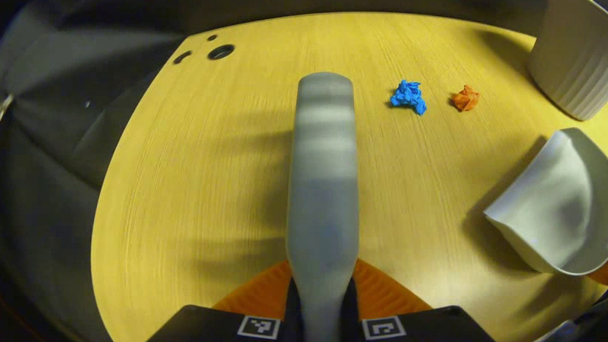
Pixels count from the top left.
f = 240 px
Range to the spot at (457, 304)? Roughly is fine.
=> 15cm
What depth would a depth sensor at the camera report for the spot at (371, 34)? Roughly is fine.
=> 33cm
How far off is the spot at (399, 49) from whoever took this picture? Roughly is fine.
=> 31cm
